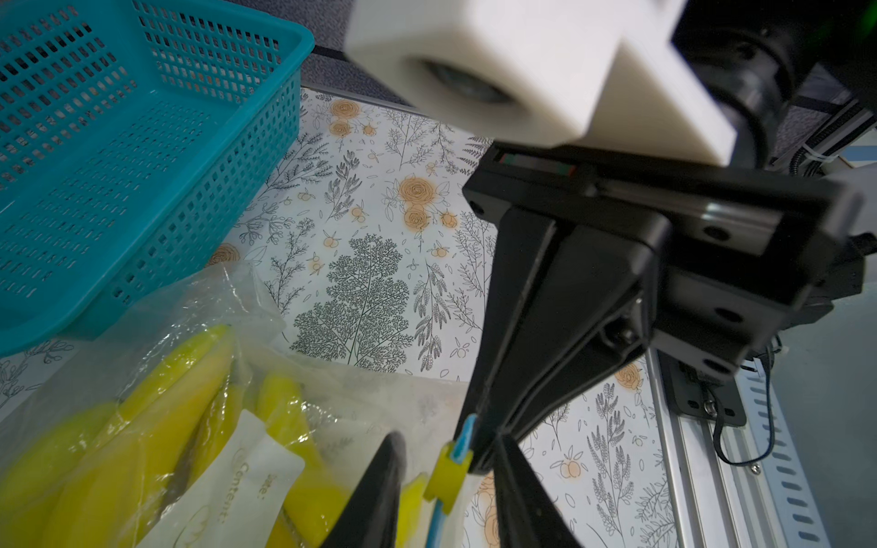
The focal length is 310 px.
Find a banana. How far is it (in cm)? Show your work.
Position in the image: (114, 489)
Edges: (108, 423), (178, 459)
Size in pixels = sqrt((178 - 108)**2 + (459 - 423)**2) = 79 px
Real size ~ 4.2 cm
Depth = focal length * real size / size in pixels = 310 * 4.2 / 79 = 16.5 cm
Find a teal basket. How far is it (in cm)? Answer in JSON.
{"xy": [150, 96], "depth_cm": 38.8}
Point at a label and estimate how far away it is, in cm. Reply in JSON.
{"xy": [193, 526], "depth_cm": 15.5}
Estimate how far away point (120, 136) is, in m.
0.35
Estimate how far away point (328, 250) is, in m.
0.32
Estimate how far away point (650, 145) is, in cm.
7.5
